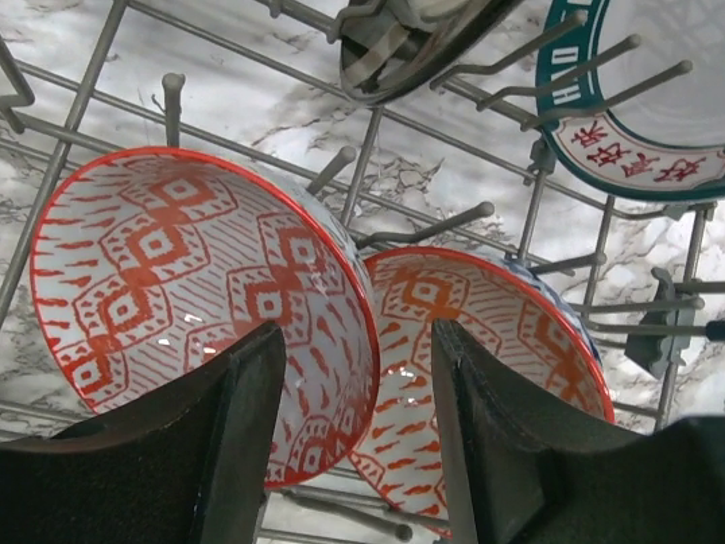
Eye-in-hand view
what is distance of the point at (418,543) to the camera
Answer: ~0.267 meters
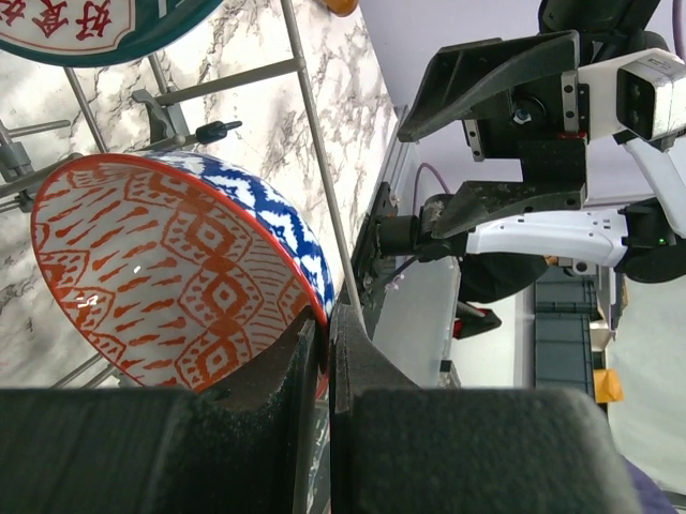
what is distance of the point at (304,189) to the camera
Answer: ~0.484 meters
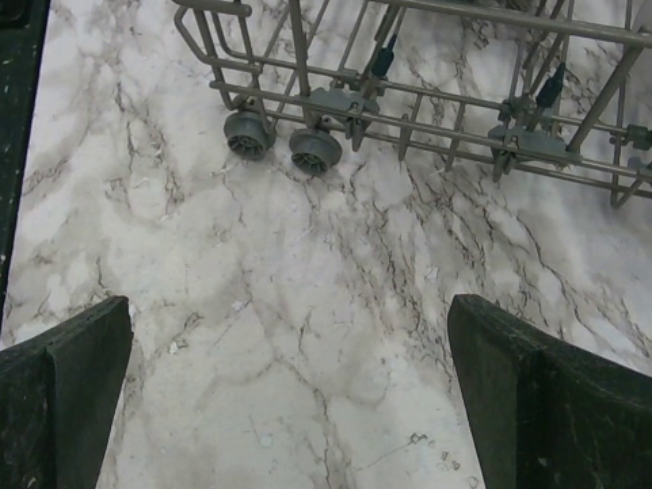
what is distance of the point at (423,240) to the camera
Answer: ~0.347 meters
